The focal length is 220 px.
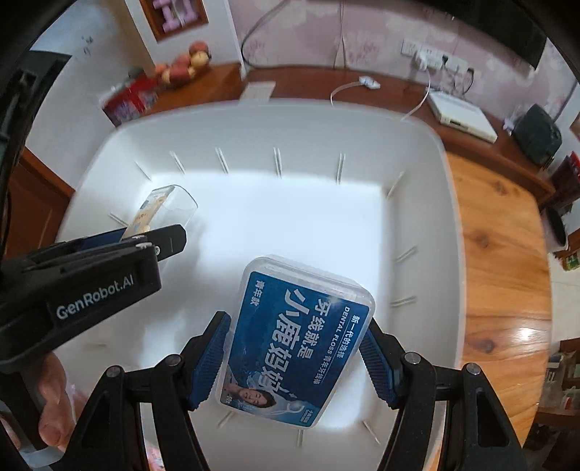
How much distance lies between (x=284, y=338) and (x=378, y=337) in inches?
1.61

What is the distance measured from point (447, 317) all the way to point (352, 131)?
0.142 meters

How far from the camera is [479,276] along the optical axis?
16.8 cm

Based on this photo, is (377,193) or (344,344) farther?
(377,193)

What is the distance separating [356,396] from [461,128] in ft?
3.161

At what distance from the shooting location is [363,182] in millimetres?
198

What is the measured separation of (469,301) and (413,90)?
3.303 ft

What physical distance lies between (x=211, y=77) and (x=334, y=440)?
1.036 m

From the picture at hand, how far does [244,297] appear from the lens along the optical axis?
92 millimetres

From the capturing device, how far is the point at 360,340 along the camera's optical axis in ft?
0.299

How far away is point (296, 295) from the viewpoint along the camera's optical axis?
0.090 meters

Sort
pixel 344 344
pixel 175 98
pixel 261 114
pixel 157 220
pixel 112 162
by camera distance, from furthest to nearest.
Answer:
1. pixel 175 98
2. pixel 112 162
3. pixel 261 114
4. pixel 157 220
5. pixel 344 344

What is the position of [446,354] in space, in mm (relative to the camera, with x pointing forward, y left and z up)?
(83, -76, -48)

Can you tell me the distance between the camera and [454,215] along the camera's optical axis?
0.322 ft

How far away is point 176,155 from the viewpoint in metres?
0.197

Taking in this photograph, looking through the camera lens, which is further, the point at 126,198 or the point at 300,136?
the point at 126,198

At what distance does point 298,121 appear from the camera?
0.485 feet

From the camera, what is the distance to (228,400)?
0.321 feet

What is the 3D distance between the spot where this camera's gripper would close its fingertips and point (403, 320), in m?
0.080

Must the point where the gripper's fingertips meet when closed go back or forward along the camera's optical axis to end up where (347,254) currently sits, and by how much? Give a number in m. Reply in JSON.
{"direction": "forward", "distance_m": 0.055}

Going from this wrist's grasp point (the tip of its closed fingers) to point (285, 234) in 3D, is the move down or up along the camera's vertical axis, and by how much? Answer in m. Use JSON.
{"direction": "up", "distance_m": 0.055}

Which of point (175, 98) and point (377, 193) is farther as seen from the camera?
point (175, 98)

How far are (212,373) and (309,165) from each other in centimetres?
18.0

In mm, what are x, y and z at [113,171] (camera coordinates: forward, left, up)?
(172, 196, 92)

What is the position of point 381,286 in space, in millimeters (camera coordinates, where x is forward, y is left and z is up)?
(173, -72, -25)

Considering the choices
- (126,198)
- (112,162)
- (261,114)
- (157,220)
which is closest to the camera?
(157,220)

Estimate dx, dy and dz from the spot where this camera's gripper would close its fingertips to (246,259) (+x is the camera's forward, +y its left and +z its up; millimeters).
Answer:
(59, 41, 34)
